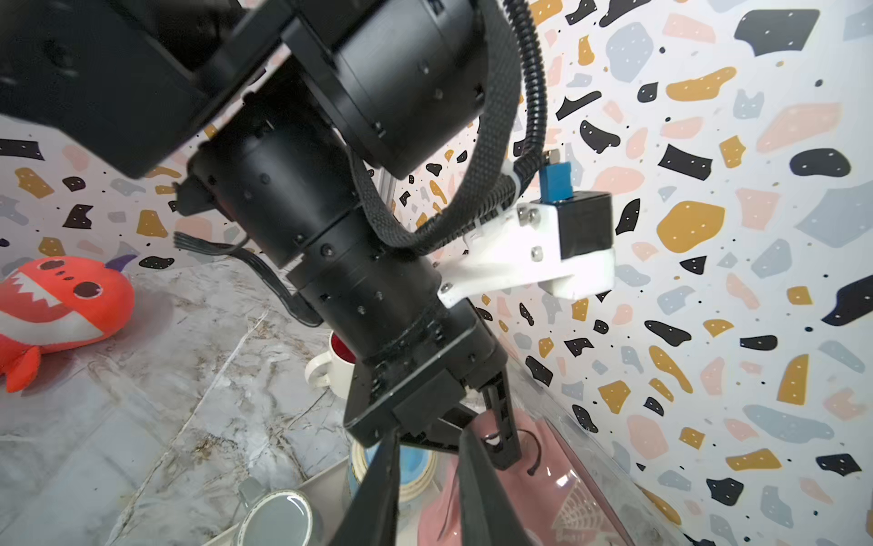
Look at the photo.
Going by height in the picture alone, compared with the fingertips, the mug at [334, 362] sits higher.
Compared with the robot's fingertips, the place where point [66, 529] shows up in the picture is lower.
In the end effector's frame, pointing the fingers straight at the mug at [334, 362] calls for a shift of 128 mm left and 192 mm down.
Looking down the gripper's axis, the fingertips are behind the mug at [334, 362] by 246 mm.
